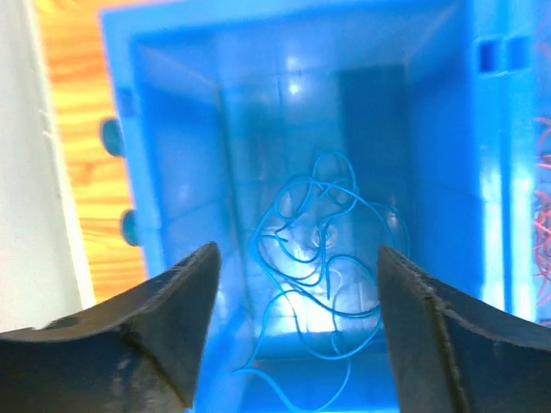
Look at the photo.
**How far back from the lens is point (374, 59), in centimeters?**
About 22.1 cm.

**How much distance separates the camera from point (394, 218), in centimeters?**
About 25.2 cm.

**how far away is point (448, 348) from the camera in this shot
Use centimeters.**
About 7.6 cm.

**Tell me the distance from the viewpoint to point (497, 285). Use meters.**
About 0.143 m.

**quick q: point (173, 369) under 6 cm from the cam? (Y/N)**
N.

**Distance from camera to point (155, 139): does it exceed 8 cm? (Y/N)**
Y.

